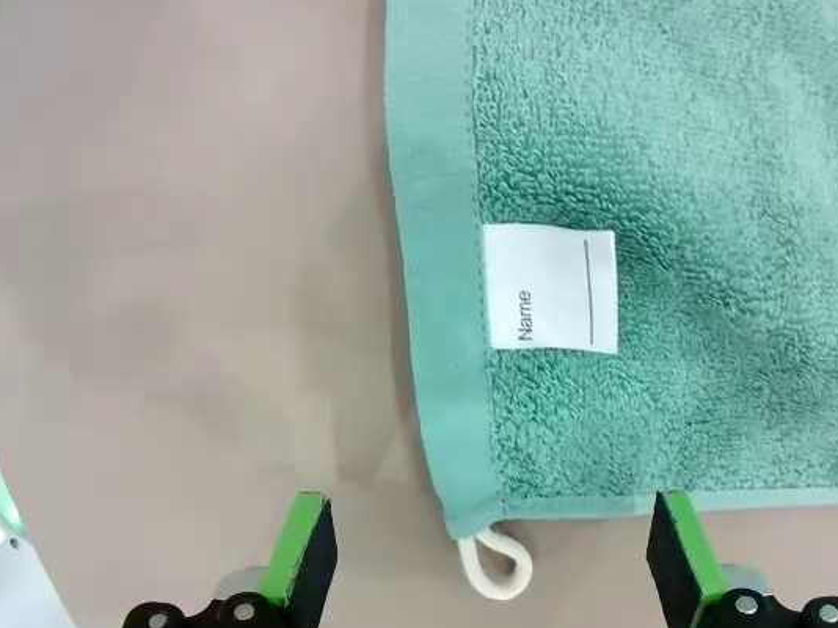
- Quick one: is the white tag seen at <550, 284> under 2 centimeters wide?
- No
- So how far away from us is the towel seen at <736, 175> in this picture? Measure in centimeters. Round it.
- Approximately 12 centimeters
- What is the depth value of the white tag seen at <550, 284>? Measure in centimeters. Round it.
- Approximately 13 centimeters
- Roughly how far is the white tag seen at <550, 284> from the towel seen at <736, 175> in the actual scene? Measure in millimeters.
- Approximately 54 millimeters
